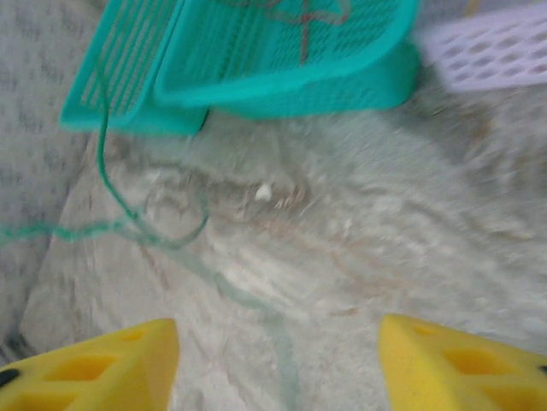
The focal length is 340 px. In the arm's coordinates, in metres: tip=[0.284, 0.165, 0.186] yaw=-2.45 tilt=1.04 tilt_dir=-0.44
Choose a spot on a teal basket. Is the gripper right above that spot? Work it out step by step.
Teal basket: pixel (232, 59)
Spot straight below the gripper: (432, 349)
Gap right in the picture ≈ -0.138 m
Gap up in the picture ≈ 0.312 m
Picture right, in the arm's axes = (cos(yaw), sin(yaw)) = (cos(-2.45), sin(-2.45)) = (-0.770, -0.638)
Picture up, in the arm's axes = (-sin(yaw), cos(yaw)) = (0.638, -0.770)
Move = gap right · picture right + gap up · picture up = -0.138 · (-0.770, -0.638) + 0.312 · (0.638, -0.770) = (0.305, -0.152) m
Target = tip + move = (0.284, 0.165) + (0.305, -0.152) = (0.589, 0.013) m
Length of the move = √(0.305² + (-0.152)²) = 0.341 m
Lined up (within 0.02 m)? 0.341 ≥ 0.02, so no
